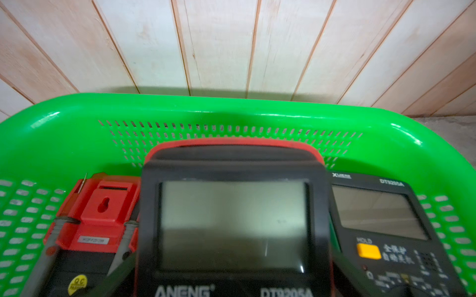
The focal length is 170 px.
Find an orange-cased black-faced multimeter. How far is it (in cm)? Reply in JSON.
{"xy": [233, 229], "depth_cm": 6.1}
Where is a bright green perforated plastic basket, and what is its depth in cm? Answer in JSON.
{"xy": [80, 134], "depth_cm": 14.7}
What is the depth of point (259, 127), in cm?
15.2
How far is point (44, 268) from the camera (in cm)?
11.9
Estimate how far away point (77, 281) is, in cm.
12.1
